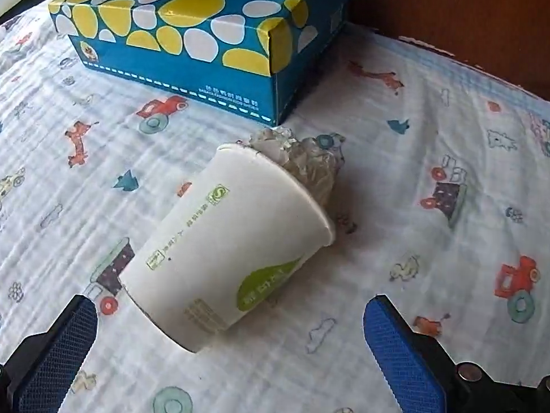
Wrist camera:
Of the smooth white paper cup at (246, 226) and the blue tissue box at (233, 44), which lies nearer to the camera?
The smooth white paper cup.
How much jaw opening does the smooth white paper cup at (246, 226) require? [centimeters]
~5.7 centimeters.
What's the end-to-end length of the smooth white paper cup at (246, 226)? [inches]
~3.3 inches.
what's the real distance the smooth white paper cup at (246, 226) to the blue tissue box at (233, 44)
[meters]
~0.108 meters.
